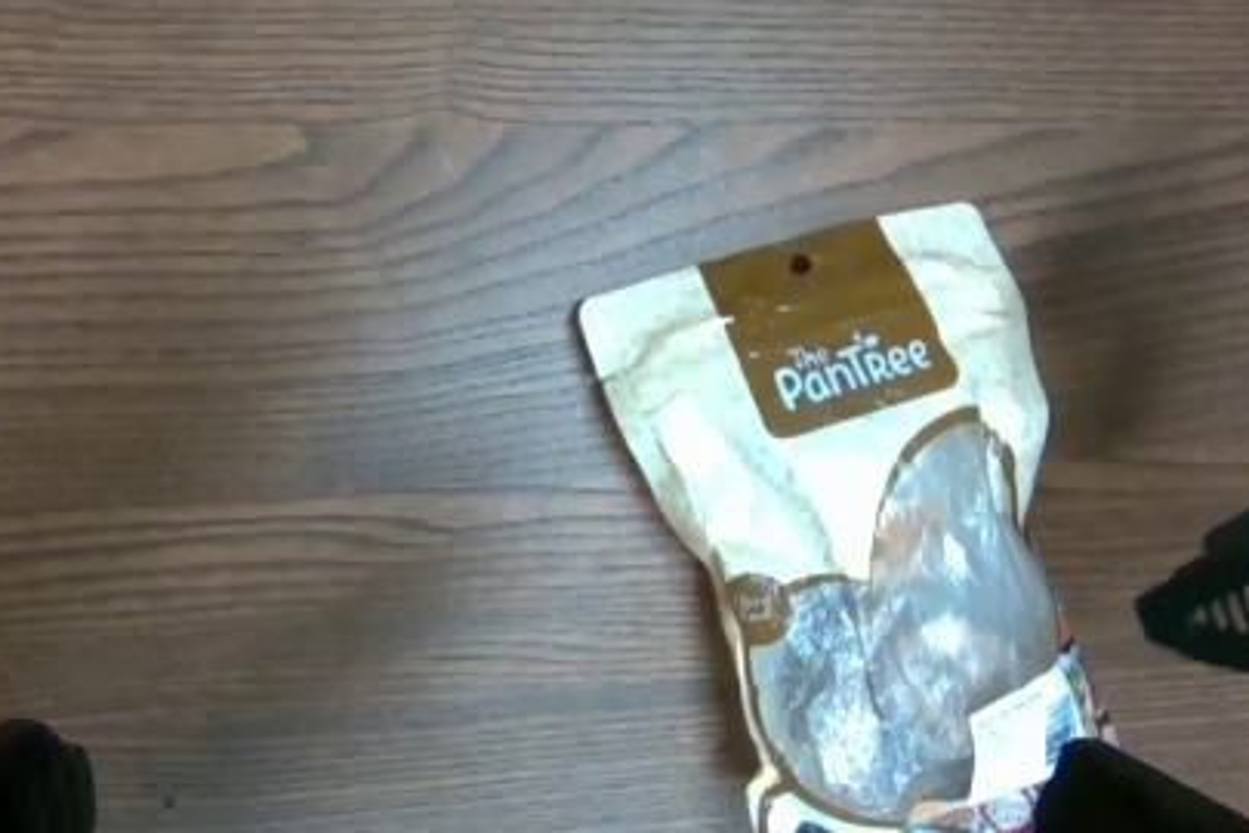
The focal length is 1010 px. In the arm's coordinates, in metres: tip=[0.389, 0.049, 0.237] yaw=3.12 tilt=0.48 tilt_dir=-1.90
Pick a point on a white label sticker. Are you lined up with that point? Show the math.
White label sticker: pixel (1028, 723)
Where the gripper would land: (442, 525)
Offset right in the picture ≈ 0.172 m
Offset up in the picture ≈ -0.053 m
Picture right, in the arm's axes = (cos(yaw), sin(yaw)) = (cos(3.12), sin(3.12)) = (-1.000, 0.022)
Picture up, in the arm's axes = (-sin(yaw), cos(yaw)) = (-0.022, -1.000)
Move = offset right × picture right + offset up × picture up = 0.172 × (-1.000, 0.022) + (-0.053) × (-0.022, -1.000) = (-0.171, 0.057) m
New position = tip + move = (0.389, 0.049) + (-0.171, 0.057) = (0.218, 0.106) m
Length of the move = √((-0.171)² + 0.057²) = 0.180 m
Lined up (within 0.02 m)? 0.180 ≥ 0.02, so no
